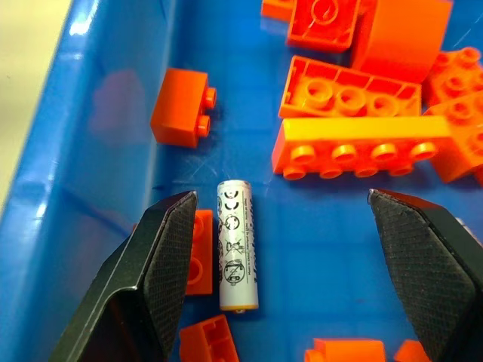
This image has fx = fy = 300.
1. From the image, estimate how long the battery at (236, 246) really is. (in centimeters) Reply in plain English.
The length of the battery at (236, 246) is about 4.8 cm.
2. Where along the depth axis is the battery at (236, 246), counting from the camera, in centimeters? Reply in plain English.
Looking through the camera, the battery at (236, 246) is about 10.9 cm away.
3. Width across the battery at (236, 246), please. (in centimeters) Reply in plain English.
The real width of the battery at (236, 246) is roughly 1.3 cm.
